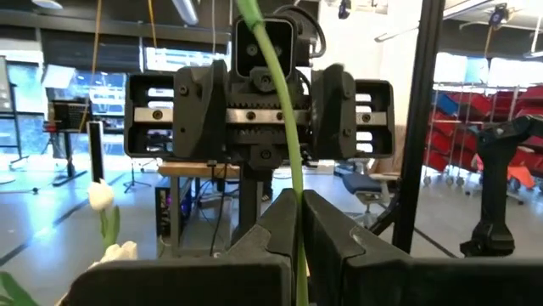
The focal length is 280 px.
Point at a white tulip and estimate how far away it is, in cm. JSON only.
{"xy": [100, 190], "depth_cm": 42.0}
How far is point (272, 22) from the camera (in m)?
0.209
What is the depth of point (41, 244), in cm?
233.2
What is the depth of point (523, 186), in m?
4.217
